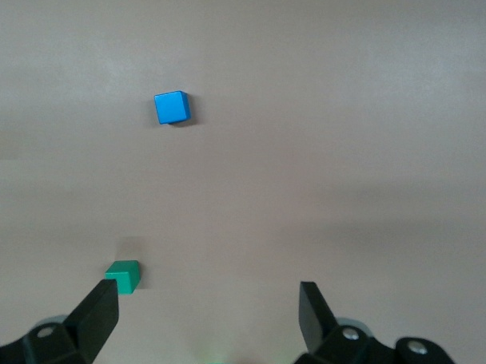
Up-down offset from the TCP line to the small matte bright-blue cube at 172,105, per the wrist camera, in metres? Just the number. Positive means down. -0.138
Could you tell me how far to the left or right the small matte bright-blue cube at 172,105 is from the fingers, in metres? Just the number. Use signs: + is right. -0.088
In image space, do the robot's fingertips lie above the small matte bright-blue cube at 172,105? no
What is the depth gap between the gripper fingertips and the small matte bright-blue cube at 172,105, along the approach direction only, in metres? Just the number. 0.382
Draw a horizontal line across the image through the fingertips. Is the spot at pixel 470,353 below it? yes
